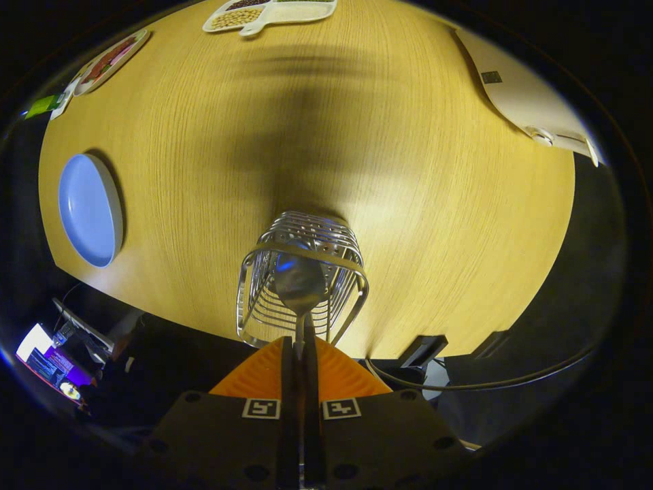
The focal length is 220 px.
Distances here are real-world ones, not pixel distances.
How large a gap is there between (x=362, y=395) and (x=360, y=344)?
22.7 centimetres

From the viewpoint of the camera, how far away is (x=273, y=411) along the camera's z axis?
5.4cm

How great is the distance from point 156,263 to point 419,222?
1.075ft

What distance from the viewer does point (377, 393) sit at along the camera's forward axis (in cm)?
7.3

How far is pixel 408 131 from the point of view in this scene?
0.538 feet

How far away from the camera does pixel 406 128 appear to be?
16.3cm

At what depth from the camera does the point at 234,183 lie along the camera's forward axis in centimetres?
19.4

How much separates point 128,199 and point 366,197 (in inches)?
11.52

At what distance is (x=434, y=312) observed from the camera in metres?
0.249

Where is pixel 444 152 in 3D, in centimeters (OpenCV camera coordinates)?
(11.1, -9.7, 16.9)

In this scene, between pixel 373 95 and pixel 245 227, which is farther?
pixel 245 227

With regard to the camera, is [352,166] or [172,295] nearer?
[352,166]

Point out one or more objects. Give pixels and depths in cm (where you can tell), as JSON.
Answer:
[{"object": "blue plate", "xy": [89, 207]}, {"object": "wire cutlery holder", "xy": [337, 248]}, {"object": "lit screen", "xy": [47, 365]}, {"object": "metal spoon", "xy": [297, 278]}, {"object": "table", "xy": [406, 169], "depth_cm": 18.0}]

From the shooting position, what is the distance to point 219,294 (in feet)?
0.834

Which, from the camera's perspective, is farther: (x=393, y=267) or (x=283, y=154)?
(x=393, y=267)

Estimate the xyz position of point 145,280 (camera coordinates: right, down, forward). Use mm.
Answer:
(-276, 61, 257)

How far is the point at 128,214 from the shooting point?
0.208m

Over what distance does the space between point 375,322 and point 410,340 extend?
0.075 m
